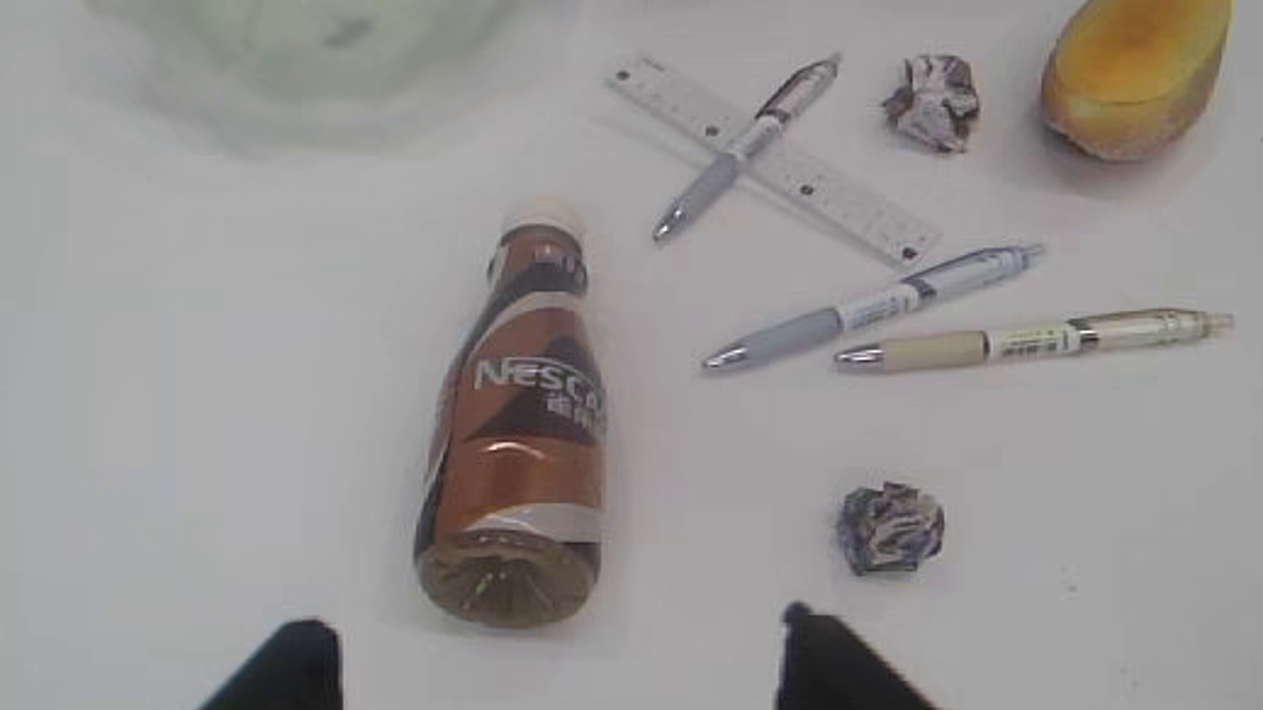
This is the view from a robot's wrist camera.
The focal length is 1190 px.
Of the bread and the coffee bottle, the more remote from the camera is the bread.
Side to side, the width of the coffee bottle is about 54 mm.
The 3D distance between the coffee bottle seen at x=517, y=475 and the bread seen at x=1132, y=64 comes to 303 mm.
